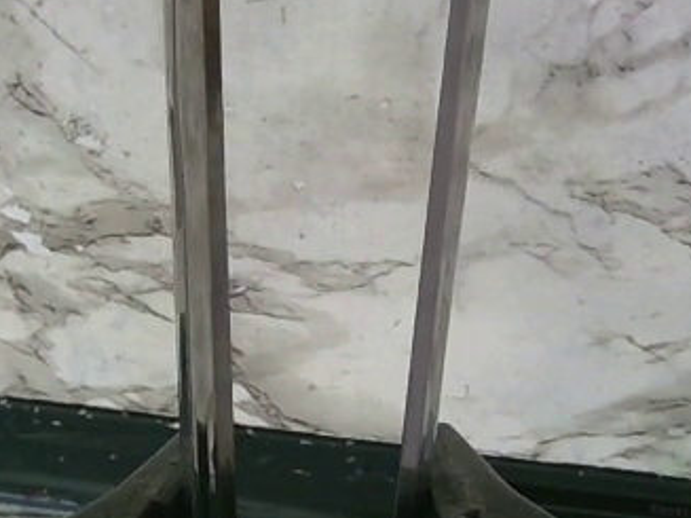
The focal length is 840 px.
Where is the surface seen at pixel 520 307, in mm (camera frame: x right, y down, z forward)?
(54, 15, 254)

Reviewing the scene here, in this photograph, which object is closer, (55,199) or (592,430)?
(55,199)

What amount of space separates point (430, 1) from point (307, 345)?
0.119m

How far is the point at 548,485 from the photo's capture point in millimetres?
304

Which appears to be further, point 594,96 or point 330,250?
point 330,250

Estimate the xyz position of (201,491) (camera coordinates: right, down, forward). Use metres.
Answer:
(-0.020, 0.032, 0.114)

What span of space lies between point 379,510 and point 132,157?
0.171m

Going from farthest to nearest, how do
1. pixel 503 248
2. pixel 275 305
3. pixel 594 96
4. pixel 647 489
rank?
pixel 647 489
pixel 275 305
pixel 503 248
pixel 594 96

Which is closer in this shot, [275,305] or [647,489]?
[275,305]

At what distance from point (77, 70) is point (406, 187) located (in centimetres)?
9.2

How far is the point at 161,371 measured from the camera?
28.8 cm

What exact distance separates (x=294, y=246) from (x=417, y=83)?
6.3cm

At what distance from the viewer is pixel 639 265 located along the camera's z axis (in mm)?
241

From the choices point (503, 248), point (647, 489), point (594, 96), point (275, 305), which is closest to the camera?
point (594, 96)

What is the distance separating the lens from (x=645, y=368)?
0.264 meters

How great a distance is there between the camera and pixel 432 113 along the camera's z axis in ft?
0.718

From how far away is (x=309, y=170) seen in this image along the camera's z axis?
0.233 metres

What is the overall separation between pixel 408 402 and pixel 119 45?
147mm

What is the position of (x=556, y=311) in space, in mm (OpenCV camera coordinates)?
(65, 16, 254)

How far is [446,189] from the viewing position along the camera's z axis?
0.232m

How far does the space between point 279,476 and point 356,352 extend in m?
0.075

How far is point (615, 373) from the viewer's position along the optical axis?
267 mm

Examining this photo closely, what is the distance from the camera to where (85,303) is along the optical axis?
27.2 cm
